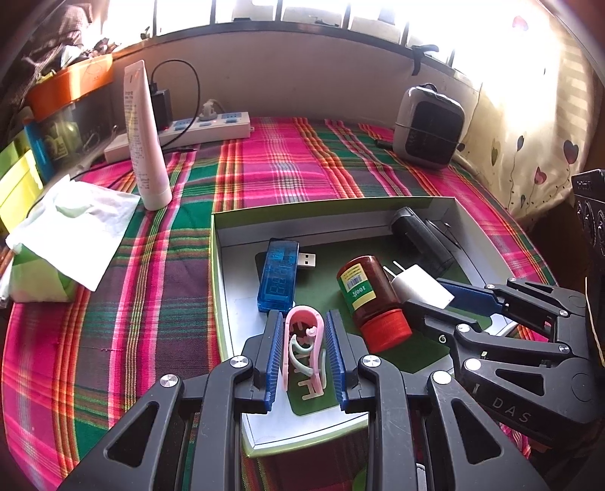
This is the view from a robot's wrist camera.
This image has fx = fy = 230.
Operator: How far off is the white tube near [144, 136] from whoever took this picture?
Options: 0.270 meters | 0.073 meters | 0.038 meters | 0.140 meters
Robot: 0.140 meters
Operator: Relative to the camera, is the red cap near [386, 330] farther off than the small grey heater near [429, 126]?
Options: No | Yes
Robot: No
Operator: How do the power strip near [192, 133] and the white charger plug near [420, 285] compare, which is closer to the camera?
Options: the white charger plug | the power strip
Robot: the white charger plug
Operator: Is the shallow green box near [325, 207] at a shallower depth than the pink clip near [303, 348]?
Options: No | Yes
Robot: No
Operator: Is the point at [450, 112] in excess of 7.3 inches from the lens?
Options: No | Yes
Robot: Yes
